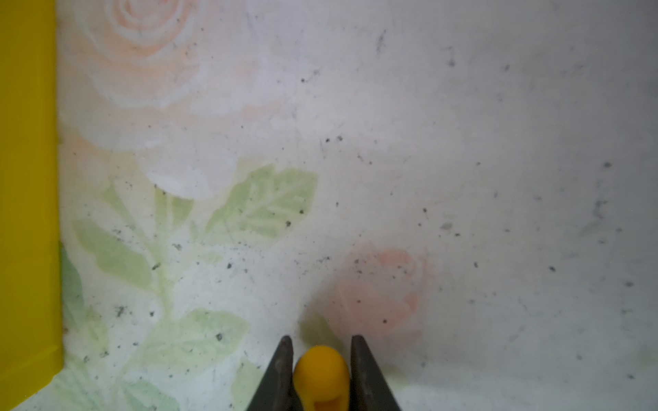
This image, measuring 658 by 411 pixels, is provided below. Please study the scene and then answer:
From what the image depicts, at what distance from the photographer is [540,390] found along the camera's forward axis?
96 millimetres

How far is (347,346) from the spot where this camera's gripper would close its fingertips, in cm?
1.5

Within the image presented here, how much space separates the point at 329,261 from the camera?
0.099m

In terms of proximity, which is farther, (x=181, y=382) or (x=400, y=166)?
(x=181, y=382)

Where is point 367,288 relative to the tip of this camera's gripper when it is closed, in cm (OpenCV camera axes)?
(2.0, -2.1, 0.5)

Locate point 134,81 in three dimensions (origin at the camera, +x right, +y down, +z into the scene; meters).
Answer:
(-0.080, -0.054, 0.099)

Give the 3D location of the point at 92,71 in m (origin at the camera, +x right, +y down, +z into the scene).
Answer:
(-0.100, -0.059, 0.100)

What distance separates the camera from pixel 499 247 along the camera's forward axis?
3.60 inches

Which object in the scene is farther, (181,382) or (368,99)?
(181,382)

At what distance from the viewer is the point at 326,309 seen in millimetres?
102

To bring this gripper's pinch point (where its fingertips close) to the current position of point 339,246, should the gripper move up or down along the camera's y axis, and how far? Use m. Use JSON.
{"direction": "up", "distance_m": 0.038}

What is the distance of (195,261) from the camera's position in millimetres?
105

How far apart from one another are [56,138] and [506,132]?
0.628 ft

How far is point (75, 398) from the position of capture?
0.122 metres

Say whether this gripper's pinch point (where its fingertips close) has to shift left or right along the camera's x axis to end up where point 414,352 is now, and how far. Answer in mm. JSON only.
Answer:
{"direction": "right", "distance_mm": 41}

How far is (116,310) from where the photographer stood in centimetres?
11.3

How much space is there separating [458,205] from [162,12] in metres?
0.140

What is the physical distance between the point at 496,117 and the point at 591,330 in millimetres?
87

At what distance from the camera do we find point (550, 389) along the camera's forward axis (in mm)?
95

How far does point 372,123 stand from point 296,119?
31 mm

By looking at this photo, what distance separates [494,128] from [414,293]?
0.222ft

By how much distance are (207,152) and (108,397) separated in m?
0.132

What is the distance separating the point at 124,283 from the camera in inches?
4.36

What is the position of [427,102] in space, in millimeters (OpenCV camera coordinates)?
(40, -41, 89)

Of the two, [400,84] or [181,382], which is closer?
[400,84]
